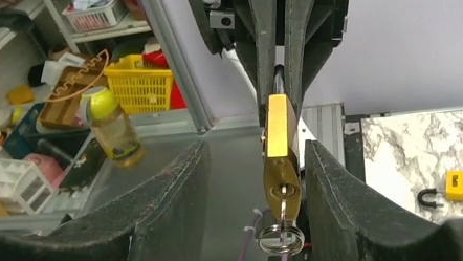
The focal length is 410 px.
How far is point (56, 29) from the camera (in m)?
2.59
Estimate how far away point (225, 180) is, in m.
0.76
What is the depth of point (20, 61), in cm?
269.2
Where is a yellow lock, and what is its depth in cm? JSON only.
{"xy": [458, 181], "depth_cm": 62.3}
